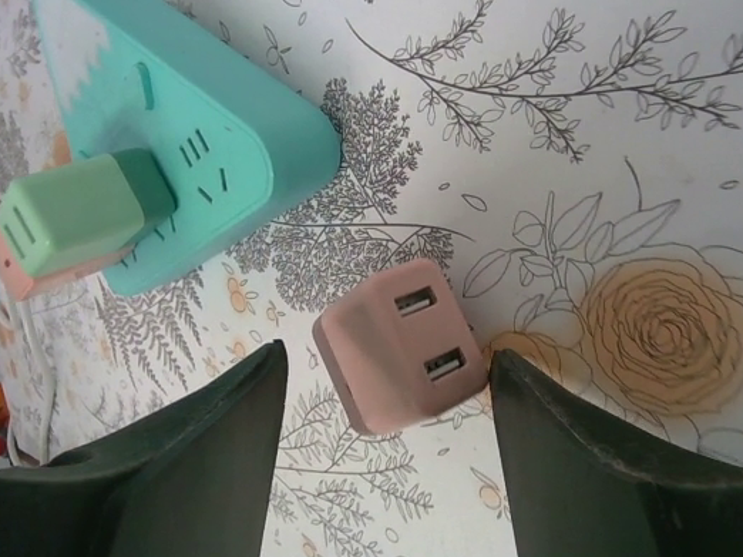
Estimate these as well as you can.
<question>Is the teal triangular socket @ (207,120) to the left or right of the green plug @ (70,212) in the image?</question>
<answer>right</answer>
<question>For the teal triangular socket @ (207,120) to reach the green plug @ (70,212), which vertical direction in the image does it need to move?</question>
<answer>down</answer>
